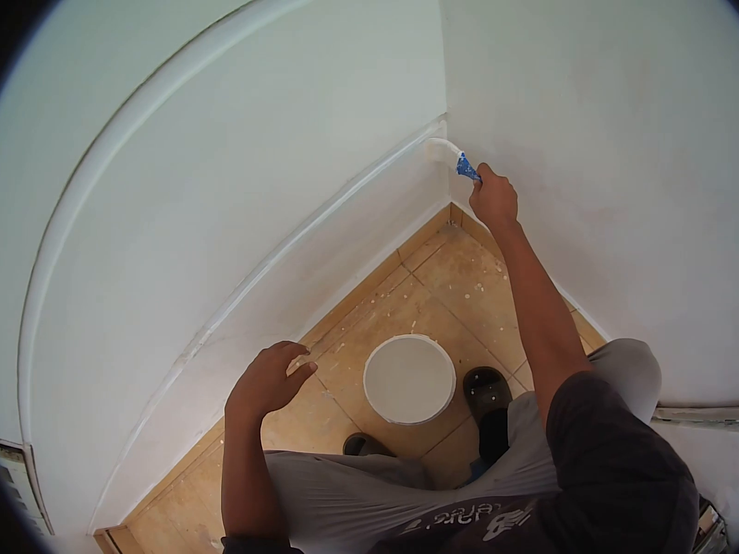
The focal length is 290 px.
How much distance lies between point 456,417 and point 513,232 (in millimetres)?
491

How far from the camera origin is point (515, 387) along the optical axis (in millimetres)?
630

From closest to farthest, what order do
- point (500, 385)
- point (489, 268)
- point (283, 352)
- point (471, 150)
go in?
point (283, 352) → point (471, 150) → point (500, 385) → point (489, 268)

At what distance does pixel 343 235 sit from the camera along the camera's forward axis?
1.872 ft

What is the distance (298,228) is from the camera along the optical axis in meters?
0.48

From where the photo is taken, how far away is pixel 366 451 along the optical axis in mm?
643

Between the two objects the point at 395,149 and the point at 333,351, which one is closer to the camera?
the point at 395,149

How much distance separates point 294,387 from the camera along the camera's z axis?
1.130ft

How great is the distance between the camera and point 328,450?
2.241 ft

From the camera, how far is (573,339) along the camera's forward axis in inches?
11.96

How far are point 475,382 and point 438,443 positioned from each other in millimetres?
196

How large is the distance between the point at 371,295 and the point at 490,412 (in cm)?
45.2

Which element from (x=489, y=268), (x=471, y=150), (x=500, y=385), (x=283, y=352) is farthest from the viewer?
(x=489, y=268)

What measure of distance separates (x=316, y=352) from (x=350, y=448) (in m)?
0.29

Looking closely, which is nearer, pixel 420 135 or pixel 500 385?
pixel 420 135

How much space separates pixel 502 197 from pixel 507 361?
17.89 inches

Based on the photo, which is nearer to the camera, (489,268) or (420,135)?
(420,135)

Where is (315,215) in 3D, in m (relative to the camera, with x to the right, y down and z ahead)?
(-0.095, -0.107, 0.484)

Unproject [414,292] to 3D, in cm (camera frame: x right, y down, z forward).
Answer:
(12.5, 4.4, 78.3)

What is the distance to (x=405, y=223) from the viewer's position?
67.1cm

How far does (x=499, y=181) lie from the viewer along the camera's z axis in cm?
41.6

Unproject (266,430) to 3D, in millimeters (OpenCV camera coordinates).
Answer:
(-328, 471, 749)

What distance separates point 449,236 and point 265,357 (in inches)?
24.91
